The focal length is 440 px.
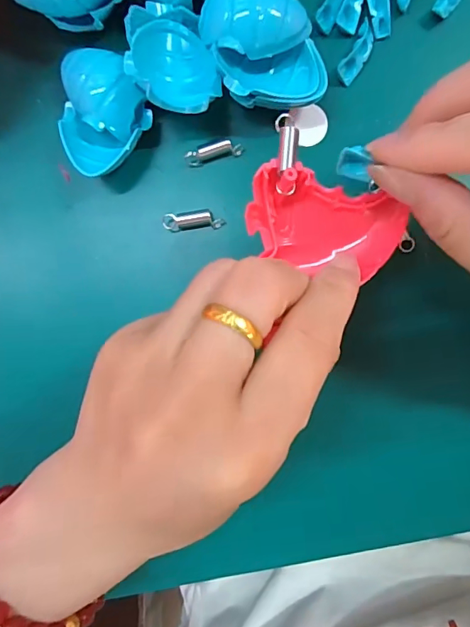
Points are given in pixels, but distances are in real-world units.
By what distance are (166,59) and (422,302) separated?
155mm

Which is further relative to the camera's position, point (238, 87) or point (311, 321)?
point (238, 87)

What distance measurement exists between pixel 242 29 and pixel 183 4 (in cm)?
3.5

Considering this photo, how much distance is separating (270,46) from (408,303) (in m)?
0.12

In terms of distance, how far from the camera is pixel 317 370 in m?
0.12

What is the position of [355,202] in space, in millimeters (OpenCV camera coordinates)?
(45, -41, 159)

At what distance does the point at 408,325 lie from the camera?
0.20 meters

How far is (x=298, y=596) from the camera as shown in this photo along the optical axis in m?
0.28

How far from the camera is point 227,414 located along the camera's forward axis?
0.11 metres

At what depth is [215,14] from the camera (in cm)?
18.3

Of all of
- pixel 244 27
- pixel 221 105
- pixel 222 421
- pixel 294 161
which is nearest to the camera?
pixel 222 421

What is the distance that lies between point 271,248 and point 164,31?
10.9cm

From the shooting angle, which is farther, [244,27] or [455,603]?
[455,603]

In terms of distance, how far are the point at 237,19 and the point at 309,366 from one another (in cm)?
14.7

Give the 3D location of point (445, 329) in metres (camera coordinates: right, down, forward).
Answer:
(0.096, 0.007, 0.190)

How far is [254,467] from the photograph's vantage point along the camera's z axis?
0.368 feet

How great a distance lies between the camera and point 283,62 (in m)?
0.20

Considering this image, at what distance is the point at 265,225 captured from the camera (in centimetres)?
16.7

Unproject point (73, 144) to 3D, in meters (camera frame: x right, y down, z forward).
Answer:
(-0.071, -0.075, 0.204)

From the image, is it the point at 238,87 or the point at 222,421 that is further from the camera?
the point at 238,87

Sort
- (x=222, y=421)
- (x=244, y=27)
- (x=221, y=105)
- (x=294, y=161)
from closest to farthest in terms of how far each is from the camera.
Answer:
(x=222, y=421), (x=294, y=161), (x=244, y=27), (x=221, y=105)

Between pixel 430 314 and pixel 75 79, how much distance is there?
0.622 ft

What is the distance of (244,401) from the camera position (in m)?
0.12
